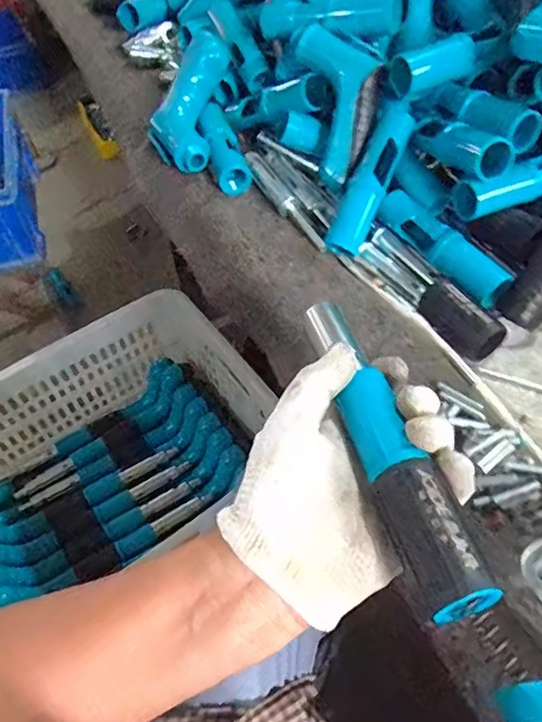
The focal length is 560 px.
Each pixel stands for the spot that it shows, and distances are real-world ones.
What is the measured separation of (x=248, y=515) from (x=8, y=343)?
110.3 cm

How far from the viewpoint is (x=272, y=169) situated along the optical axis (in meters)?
0.481

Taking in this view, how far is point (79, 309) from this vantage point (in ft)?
3.909

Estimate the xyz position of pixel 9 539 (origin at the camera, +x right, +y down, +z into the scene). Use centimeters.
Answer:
(-36.6, 25.0, 77.8)

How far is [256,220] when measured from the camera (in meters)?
0.467

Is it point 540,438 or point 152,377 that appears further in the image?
point 152,377

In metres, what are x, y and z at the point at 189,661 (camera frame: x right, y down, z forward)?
(-0.036, 0.133, 0.245)

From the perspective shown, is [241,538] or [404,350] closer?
[241,538]

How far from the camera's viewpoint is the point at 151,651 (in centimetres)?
25.1

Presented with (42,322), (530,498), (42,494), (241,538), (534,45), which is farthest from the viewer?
(42,322)

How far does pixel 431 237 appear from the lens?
1.394ft

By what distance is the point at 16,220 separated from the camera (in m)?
0.791

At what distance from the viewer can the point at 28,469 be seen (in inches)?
35.50

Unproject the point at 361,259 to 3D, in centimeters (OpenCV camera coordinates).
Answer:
(7.4, -8.3, 45.2)

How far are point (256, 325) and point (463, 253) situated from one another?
0.532 feet

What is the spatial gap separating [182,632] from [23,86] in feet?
5.115

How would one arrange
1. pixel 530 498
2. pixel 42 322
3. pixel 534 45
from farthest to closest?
pixel 42 322 → pixel 534 45 → pixel 530 498

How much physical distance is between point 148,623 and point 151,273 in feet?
3.582

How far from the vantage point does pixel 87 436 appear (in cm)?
92.9

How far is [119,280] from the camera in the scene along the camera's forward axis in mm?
1259

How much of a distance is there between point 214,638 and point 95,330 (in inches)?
24.46

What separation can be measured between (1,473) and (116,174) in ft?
2.382

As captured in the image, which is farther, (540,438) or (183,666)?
(540,438)
